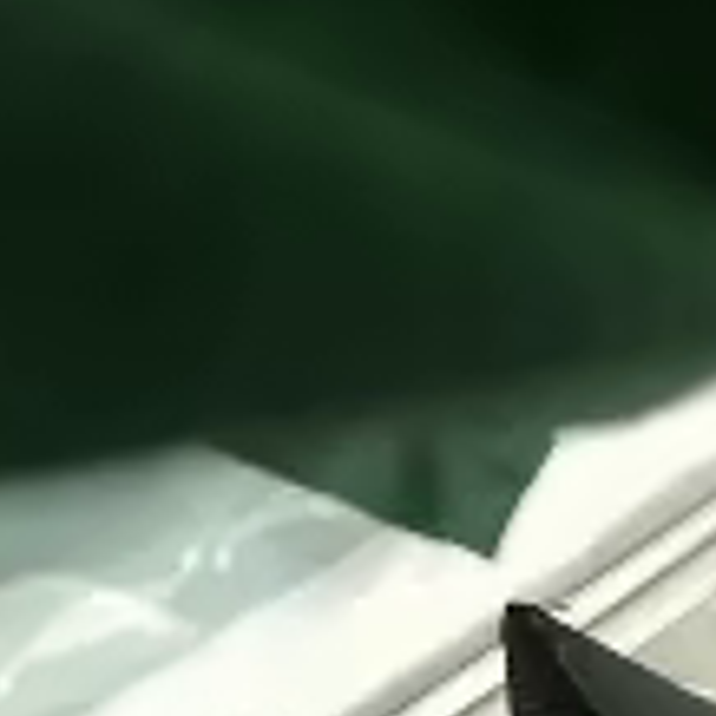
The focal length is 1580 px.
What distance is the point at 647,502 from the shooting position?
0.321 m

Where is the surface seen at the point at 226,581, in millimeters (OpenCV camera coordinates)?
(-19, 33, 233)

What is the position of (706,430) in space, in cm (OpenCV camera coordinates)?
(6.9, 1.4, 31.9)

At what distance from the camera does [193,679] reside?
9.58 inches

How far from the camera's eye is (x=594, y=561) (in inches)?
12.63

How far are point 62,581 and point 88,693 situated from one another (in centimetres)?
2.7

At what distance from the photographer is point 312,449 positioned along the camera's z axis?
0.229m

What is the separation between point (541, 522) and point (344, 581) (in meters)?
0.051

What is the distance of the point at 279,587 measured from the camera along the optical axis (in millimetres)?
244

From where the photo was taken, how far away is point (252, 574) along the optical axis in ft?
0.777

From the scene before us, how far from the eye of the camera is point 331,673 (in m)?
0.273

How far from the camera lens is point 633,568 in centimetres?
33.6

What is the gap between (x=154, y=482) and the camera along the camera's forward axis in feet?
0.679

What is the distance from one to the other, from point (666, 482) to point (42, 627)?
0.153 meters

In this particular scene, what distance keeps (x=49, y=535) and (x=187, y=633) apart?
0.139 feet

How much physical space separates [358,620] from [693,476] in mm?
93

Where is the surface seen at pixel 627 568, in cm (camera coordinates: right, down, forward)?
(5.6, 4.4, 33.4)

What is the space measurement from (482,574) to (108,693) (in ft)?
0.279
